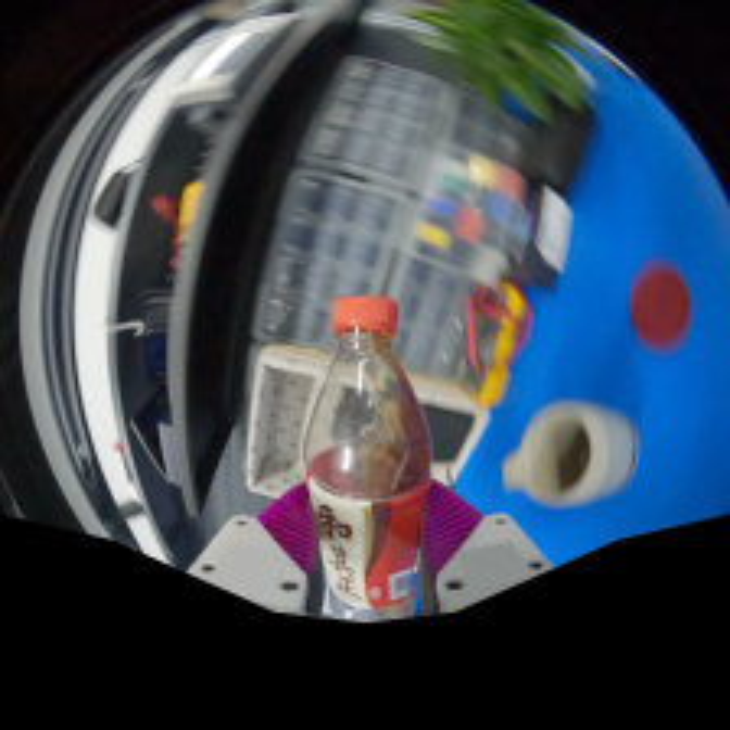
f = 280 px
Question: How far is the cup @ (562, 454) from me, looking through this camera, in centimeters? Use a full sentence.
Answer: Relative to the camera, the cup @ (562, 454) sits at a depth of 20.0cm.

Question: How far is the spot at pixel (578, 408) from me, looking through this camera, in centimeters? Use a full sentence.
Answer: Relative to the camera, the spot at pixel (578, 408) sits at a depth of 15.6cm.

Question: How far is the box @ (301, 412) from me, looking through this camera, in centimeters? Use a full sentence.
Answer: Relative to the camera, the box @ (301, 412) sits at a depth of 45.5cm.

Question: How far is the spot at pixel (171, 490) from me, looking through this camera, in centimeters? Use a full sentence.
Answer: Relative to the camera, the spot at pixel (171, 490) sits at a depth of 67.0cm.

